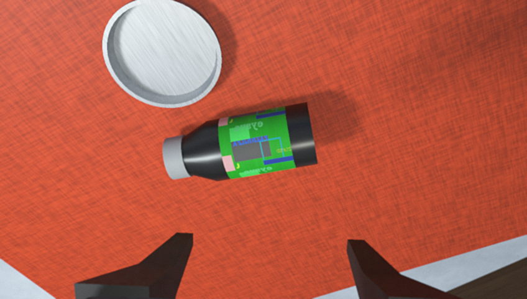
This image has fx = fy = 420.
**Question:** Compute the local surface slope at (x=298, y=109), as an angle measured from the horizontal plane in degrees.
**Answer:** 87 degrees

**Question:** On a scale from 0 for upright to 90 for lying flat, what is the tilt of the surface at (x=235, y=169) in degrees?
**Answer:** 83 degrees

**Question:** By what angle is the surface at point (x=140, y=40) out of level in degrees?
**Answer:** 0 degrees

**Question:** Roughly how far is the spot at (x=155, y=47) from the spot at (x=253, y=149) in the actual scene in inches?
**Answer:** 4 in

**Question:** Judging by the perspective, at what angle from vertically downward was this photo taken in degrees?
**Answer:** 37 degrees

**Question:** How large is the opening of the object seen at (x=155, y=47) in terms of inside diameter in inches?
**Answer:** 3 in

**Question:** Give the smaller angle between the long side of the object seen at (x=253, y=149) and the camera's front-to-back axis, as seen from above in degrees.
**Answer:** 79 degrees

